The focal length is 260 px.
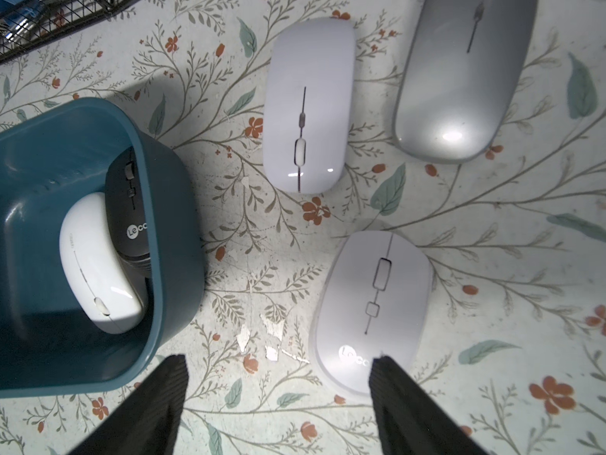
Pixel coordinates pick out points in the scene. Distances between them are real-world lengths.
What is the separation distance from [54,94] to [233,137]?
208mm

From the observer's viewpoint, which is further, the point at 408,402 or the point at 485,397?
the point at 485,397

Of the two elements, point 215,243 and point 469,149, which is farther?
point 215,243

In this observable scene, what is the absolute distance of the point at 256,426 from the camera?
0.19 meters

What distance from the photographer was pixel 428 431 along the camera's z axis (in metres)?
0.07

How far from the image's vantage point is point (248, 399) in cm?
19.6

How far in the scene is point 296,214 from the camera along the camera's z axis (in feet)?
0.63

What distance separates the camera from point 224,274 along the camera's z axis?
20.1 centimetres

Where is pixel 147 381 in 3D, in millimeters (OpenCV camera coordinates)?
(-47, 43, 75)

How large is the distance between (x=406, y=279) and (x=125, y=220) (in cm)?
19.6

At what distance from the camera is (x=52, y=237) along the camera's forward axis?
231 mm

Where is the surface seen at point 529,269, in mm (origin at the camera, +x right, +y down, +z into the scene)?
(131, 23, 164)

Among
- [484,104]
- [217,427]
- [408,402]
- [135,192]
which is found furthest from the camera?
[217,427]

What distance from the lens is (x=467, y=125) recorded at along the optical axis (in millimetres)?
152

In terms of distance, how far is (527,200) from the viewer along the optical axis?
16.4cm

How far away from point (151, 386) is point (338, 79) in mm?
172

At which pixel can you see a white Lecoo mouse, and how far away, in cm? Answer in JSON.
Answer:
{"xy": [370, 307], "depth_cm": 15.2}

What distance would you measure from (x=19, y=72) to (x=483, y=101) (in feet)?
1.40
